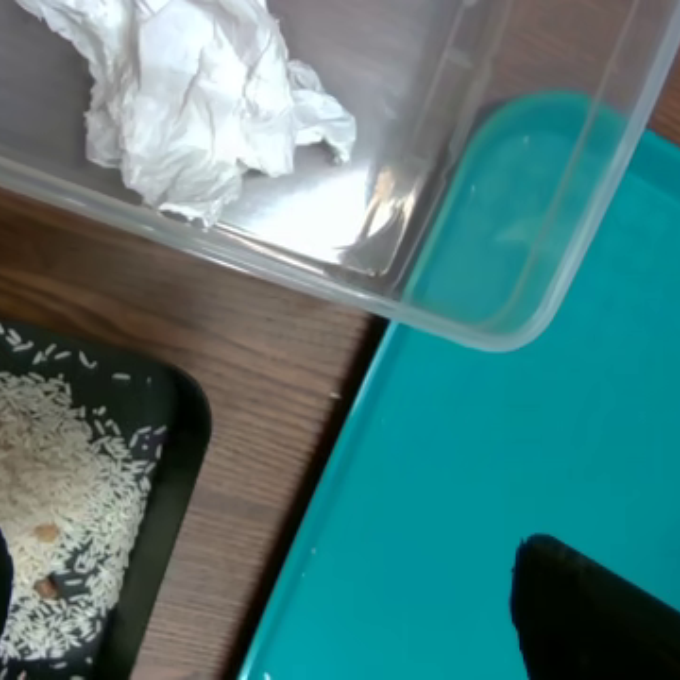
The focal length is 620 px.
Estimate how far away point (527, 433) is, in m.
0.30
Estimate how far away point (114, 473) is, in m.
0.27
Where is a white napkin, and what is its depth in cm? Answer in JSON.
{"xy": [206, 112], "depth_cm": 21.3}
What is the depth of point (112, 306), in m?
0.26
